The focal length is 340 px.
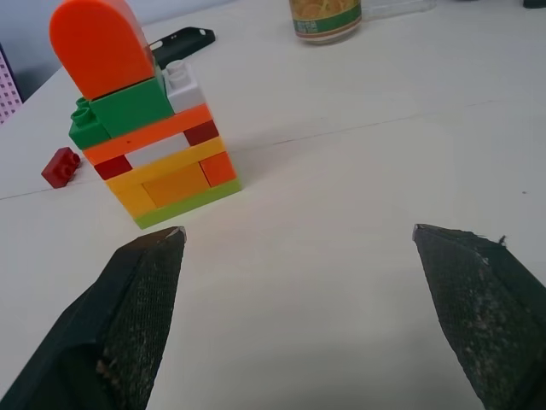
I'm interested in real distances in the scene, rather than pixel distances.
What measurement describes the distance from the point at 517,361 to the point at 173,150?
0.161 meters

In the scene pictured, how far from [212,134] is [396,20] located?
256 millimetres

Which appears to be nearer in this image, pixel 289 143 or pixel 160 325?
pixel 160 325

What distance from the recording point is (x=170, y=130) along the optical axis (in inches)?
6.67

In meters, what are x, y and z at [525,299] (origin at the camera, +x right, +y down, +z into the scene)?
(0.046, 0.017, 0.060)

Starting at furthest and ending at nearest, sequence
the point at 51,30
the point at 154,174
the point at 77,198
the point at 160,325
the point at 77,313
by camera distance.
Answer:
the point at 77,198 → the point at 154,174 → the point at 51,30 → the point at 160,325 → the point at 77,313

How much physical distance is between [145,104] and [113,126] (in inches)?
0.75

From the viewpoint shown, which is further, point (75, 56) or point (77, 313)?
point (75, 56)

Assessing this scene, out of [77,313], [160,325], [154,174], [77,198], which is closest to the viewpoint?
[77,313]

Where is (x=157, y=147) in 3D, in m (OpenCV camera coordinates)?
(-0.058, -0.030, 0.173)

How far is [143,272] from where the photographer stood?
70 mm

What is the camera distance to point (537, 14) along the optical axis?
266 mm

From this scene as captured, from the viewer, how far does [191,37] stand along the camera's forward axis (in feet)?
1.407

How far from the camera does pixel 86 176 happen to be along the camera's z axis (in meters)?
0.257

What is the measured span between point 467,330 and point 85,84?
0.543 feet

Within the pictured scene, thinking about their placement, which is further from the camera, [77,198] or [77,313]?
[77,198]

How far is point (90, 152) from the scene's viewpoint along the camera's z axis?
16.6 centimetres

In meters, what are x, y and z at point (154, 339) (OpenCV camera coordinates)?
(-0.027, 0.031, 0.077)

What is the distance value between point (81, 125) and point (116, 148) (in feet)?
0.060

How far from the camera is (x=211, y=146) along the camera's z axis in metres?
0.180

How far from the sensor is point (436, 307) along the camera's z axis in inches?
3.45

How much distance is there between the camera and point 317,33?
31.7 cm

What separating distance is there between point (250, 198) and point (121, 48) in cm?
9.4
